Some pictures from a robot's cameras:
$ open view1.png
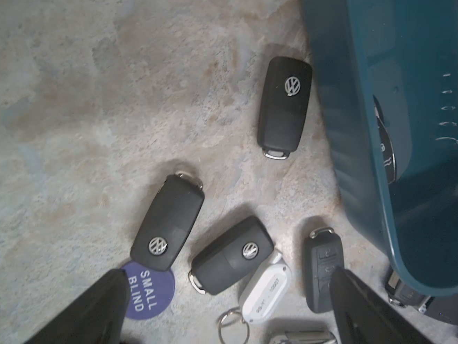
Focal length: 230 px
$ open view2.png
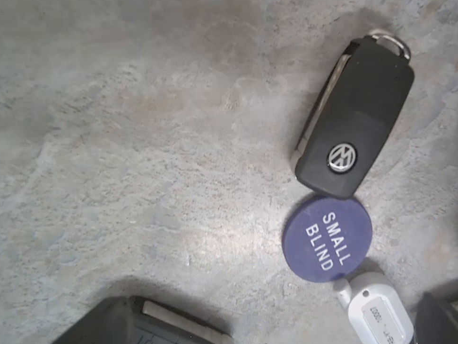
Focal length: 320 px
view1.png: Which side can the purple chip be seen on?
left

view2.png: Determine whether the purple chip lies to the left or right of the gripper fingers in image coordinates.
right

